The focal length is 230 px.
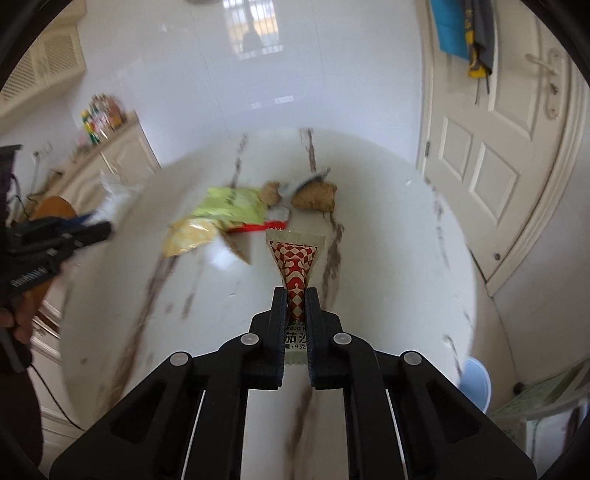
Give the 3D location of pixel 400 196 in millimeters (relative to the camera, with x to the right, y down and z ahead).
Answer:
(116, -46, 226)

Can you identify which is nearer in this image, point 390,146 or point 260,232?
point 260,232

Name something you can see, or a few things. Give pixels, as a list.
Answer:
- red-and-white checkered sachet (295, 266)

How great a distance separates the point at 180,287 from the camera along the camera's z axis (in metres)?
0.194

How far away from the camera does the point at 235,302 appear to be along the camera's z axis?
174 mm

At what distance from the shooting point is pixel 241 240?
8.68 inches

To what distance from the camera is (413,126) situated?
1.141 m

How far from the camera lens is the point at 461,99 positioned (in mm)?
673

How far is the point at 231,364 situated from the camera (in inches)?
2.55

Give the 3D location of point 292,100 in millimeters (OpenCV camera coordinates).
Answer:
(-9, -727, 1043)

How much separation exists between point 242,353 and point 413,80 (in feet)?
4.720

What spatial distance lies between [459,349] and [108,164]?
1308 millimetres

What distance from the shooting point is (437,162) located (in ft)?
3.520

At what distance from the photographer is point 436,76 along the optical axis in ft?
2.529

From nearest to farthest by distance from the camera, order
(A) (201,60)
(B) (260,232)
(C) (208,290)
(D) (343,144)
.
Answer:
1. (C) (208,290)
2. (B) (260,232)
3. (D) (343,144)
4. (A) (201,60)

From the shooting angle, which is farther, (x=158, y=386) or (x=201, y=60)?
(x=201, y=60)

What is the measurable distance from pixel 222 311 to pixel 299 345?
0.088 m

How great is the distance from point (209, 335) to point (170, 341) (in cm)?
3.8
